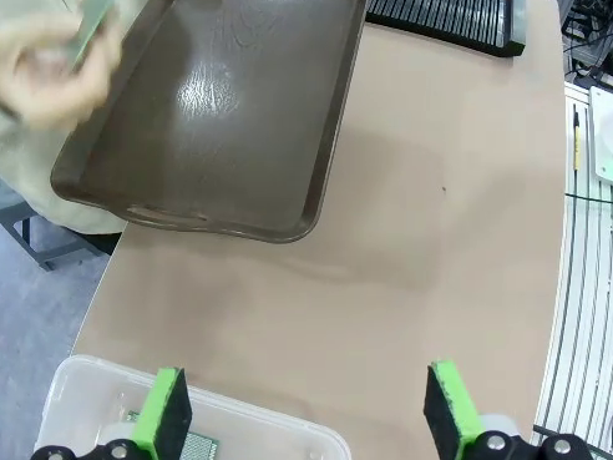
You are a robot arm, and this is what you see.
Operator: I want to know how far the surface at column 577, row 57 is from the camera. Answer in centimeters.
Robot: 166.5 cm
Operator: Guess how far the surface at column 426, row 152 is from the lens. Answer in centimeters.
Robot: 62.5 cm
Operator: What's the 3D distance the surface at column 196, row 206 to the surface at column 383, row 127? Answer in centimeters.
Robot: 33.9 cm
